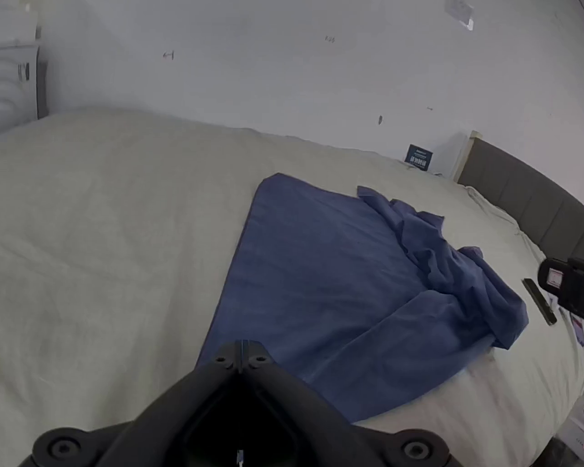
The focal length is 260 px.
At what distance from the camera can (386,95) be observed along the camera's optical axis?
108.8 centimetres

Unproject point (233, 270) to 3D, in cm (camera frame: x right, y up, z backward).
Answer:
(-6.5, -4.2, -28.3)

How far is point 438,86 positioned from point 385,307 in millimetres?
1330

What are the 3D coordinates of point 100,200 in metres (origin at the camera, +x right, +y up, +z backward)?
(-0.275, 0.049, -0.303)

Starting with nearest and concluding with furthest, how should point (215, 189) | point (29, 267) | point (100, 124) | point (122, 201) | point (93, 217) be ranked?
point (29, 267) → point (93, 217) → point (122, 201) → point (215, 189) → point (100, 124)

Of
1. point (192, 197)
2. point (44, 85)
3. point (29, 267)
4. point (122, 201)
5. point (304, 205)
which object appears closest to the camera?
point (29, 267)

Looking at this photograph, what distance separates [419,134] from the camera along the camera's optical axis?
123.0 cm

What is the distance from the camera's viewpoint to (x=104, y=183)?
34.0 centimetres

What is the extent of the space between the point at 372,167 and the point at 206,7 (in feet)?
2.984

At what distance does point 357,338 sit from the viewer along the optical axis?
25.5 centimetres

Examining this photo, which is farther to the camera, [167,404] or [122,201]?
[122,201]

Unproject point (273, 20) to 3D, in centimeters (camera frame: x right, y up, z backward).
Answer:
(-3.1, 85.9, -81.7)

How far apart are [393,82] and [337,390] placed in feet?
4.217

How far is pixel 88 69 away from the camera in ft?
2.369

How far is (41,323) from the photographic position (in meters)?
0.141

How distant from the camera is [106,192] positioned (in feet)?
1.059

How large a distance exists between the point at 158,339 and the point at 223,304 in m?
0.073

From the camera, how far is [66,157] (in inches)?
14.68

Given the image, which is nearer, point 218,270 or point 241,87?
point 218,270

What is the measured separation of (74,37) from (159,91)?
1.694 feet

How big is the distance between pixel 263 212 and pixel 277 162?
29.1 centimetres

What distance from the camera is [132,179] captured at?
37.6 cm
